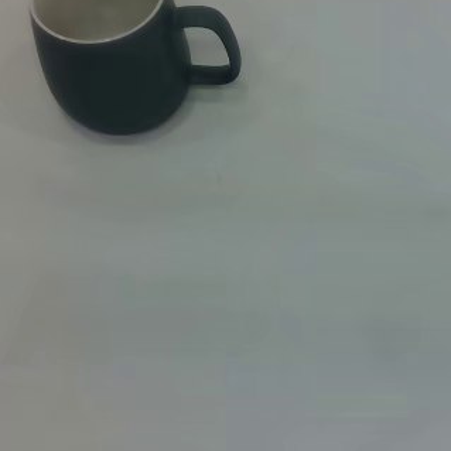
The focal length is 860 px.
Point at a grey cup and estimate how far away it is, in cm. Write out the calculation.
Position in the image: (116, 47)
Edges: (46, 82), (174, 4)
Size in pixels = sqrt((174 - 46)^2 + (82 - 4)^2) = 150 px
True size ≈ 9.4 cm
Depth = focal length * true size / size in pixels = 860 * 9.4 / 150 = 53.9 cm
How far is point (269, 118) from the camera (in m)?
0.572
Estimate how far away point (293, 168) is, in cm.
55.4
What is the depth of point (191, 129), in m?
0.568
